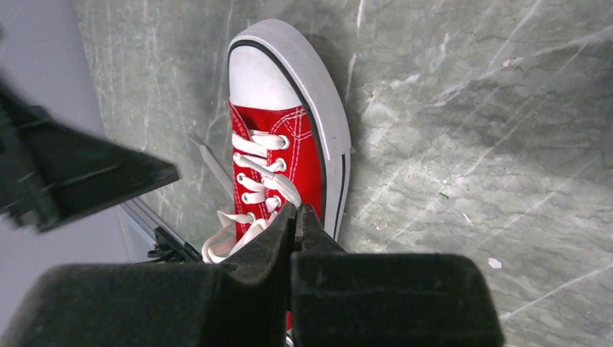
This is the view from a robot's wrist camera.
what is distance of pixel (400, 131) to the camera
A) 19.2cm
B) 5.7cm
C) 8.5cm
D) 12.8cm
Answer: A
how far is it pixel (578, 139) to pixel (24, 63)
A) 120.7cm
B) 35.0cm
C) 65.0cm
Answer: C
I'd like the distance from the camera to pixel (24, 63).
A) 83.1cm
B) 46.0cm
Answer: B
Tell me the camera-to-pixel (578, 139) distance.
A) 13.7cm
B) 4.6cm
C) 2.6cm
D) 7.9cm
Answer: A
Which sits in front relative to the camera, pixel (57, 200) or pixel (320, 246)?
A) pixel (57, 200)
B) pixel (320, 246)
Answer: B
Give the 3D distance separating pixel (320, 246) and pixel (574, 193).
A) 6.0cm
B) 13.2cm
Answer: B
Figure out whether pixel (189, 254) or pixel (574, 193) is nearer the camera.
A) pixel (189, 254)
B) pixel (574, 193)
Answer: B
